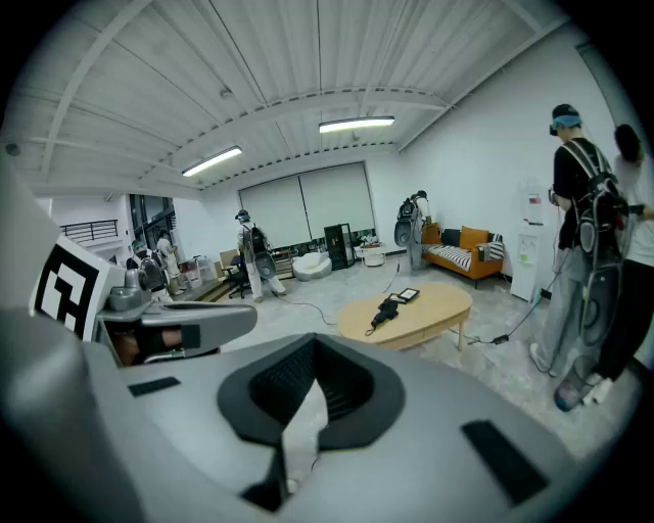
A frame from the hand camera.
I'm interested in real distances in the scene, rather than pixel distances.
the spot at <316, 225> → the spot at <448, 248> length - 2.85 m
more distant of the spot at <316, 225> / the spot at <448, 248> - the spot at <316, 225>
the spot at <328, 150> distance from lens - 3.17 m
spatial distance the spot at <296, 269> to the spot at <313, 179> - 2.23 m
